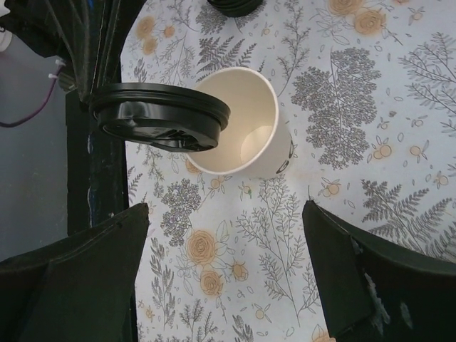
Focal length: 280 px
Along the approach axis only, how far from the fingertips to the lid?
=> roughly 4.0 cm
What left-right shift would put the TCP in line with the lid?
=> 3.5 cm left
